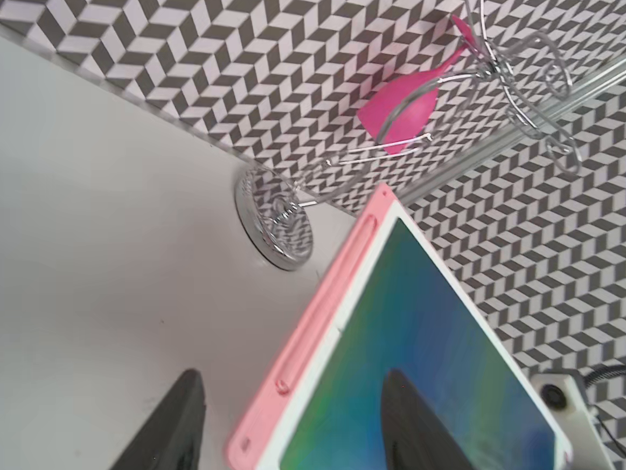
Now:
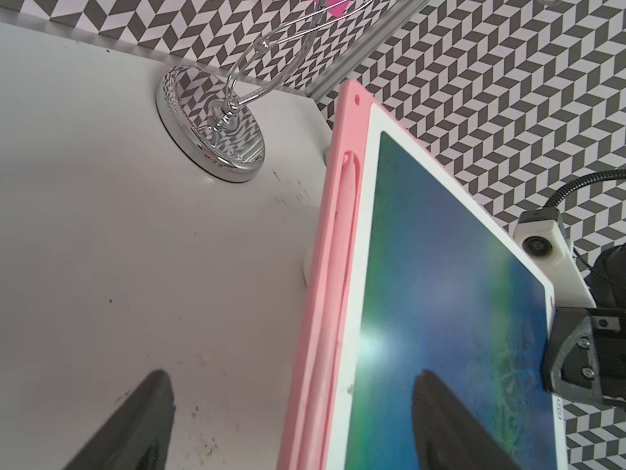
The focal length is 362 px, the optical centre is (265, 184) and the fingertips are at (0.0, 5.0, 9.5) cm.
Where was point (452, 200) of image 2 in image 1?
[459, 304]
